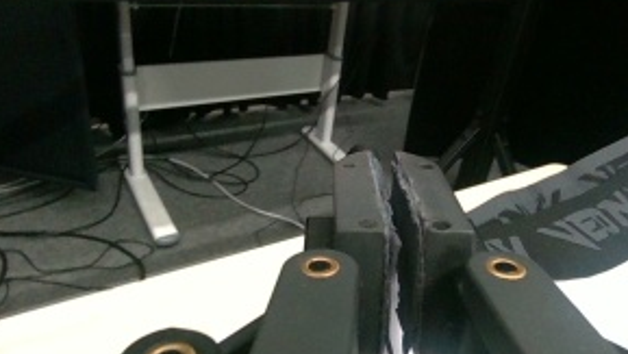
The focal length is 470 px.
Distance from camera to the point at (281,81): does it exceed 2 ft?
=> Yep
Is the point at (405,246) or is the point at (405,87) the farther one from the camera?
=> The point at (405,87)
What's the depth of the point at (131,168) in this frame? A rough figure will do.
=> 5 ft
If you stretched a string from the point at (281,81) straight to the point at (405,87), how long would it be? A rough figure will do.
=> 3 ft
